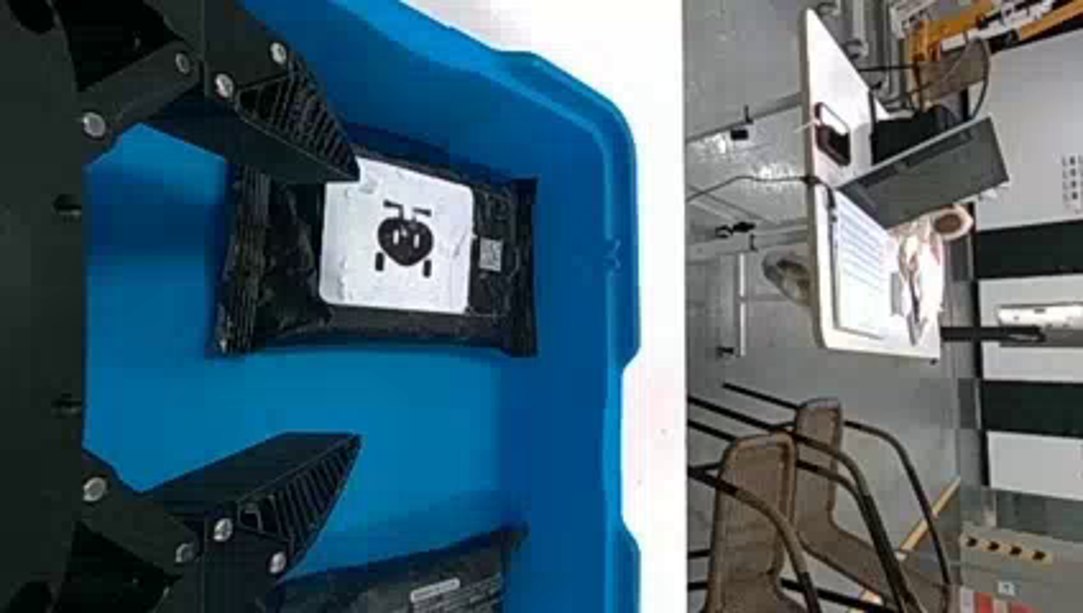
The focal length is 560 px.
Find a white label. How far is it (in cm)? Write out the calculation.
Pixel: (399, 213)
Opposite edges: (392, 306), (402, 168)
Apparent size = sqrt((402 - 392)**2 + (306 - 168)**2) = 138 px
True size ~ 5.5 cm
Distance from the camera = focal length * true size / apparent size = 560 * 5.5 / 138 = 22.3 cm
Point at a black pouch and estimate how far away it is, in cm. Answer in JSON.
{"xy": [389, 256], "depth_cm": 21.5}
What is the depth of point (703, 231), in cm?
195.2
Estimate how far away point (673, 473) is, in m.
0.427
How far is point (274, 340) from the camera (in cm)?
19.7
